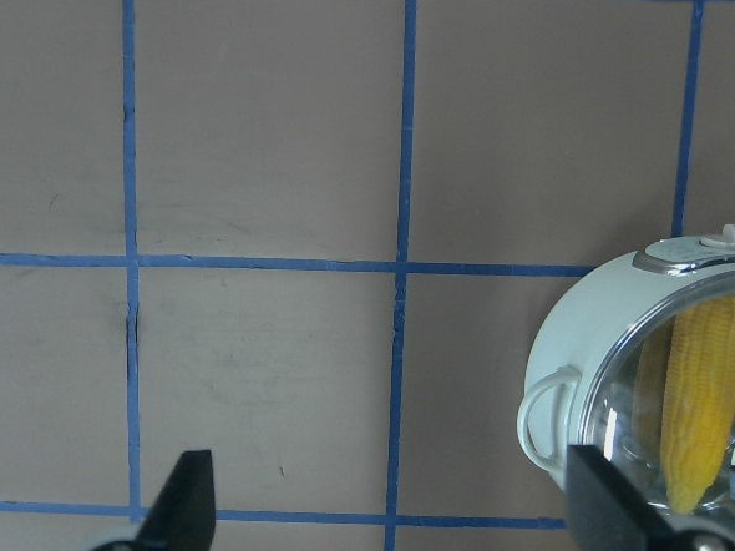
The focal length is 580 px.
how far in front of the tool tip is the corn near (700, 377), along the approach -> 10.3 in
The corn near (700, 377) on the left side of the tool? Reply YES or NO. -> NO
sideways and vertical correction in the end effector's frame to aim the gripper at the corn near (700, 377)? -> right by 10.1 in / down by 2.5 in
